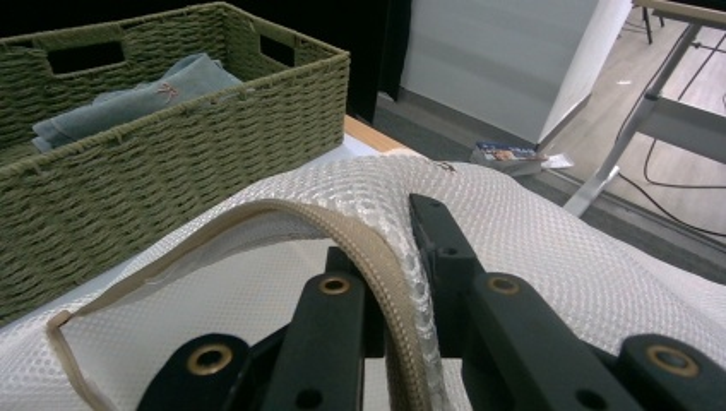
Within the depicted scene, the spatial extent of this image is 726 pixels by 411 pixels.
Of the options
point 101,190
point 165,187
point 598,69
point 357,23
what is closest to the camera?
point 101,190

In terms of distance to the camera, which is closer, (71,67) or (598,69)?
(71,67)

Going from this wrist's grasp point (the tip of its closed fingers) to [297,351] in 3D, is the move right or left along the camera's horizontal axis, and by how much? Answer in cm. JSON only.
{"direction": "left", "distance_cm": 1.9}

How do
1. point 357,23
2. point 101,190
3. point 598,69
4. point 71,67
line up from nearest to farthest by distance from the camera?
point 101,190
point 71,67
point 357,23
point 598,69

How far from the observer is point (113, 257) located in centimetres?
31.3

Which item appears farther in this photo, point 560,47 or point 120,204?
point 560,47

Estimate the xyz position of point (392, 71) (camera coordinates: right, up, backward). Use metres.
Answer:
(0.152, 0.651, -1.785)

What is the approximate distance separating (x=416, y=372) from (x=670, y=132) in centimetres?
160.8

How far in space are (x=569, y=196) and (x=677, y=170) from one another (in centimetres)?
59.5

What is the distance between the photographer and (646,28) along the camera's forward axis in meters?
2.75

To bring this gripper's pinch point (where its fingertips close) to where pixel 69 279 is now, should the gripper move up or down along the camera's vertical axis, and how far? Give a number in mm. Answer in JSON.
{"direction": "down", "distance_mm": 50}

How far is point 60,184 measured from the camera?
25.6 cm

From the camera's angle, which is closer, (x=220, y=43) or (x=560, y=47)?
(x=220, y=43)

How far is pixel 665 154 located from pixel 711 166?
0.597 ft

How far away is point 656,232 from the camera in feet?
4.36

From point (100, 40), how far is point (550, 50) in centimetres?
141.8

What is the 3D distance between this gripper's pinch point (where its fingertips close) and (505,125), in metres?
1.66

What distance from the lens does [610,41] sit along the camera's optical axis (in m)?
1.69

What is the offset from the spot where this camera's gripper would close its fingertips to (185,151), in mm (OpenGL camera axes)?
(-159, 55, -204)

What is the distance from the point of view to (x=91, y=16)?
72.1cm

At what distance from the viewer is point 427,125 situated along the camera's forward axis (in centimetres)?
173.6

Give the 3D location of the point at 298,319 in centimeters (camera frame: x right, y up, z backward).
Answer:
(-1.1, -2.0, -6.4)

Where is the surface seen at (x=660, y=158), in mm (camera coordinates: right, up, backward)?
(1343, 216, -1657)

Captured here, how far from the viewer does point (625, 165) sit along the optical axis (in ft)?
5.23

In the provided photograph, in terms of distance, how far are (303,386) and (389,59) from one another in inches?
72.47

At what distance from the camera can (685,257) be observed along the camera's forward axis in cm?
125.2
